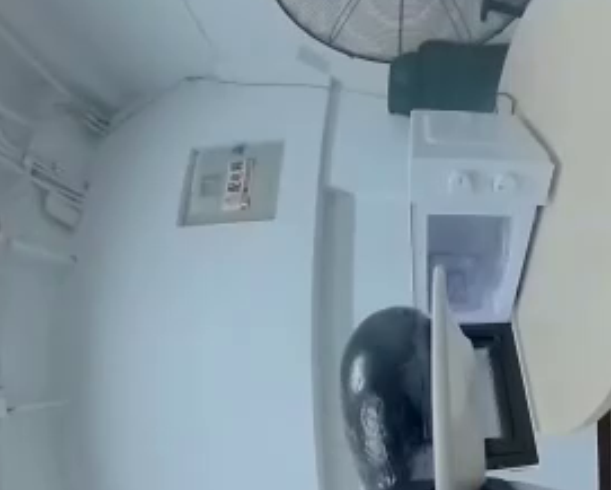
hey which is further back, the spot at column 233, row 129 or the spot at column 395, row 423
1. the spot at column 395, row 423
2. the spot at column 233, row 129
2

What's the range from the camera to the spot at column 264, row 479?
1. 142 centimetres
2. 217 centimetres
1

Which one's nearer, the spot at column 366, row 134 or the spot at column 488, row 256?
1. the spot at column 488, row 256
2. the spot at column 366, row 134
1

